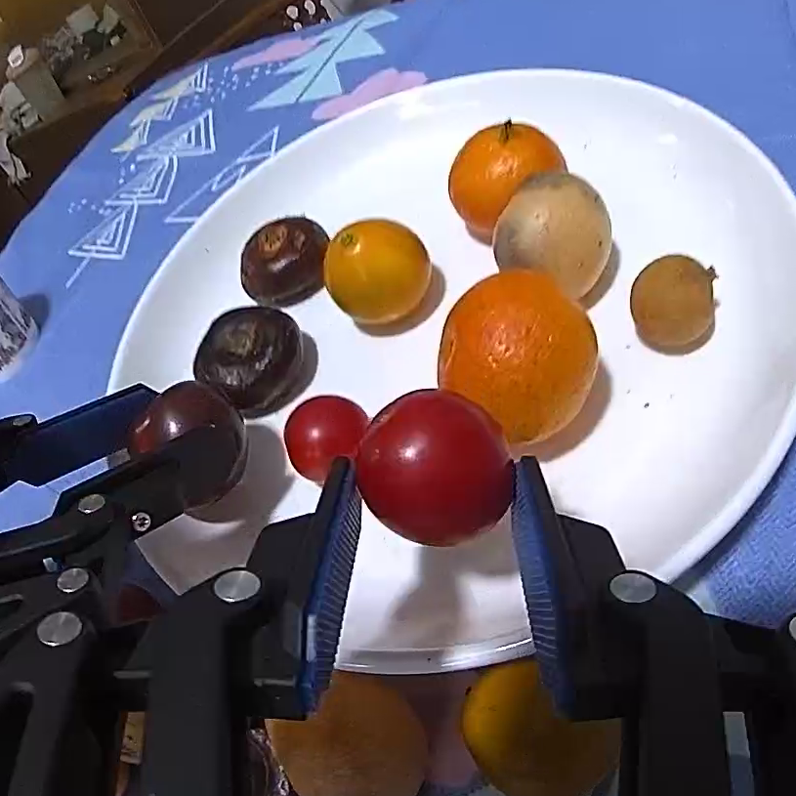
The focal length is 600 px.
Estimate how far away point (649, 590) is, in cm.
7.5
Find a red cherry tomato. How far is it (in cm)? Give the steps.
Location: (431, 456)
Edges: (404, 396), (462, 540)
Apparent size = sqrt((462 - 404)^2 + (540 - 396)^2) = 155 px
Real size ≈ 3.2 cm
Distance from the camera = focal length * real size / apparent size = 600 * 3.2 / 155 = 12.4 cm
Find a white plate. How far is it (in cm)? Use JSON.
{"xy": [675, 447], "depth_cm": 15.6}
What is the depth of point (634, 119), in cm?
23.0
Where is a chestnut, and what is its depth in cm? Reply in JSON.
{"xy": [251, 350], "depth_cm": 20.6}
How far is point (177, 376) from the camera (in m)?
0.23
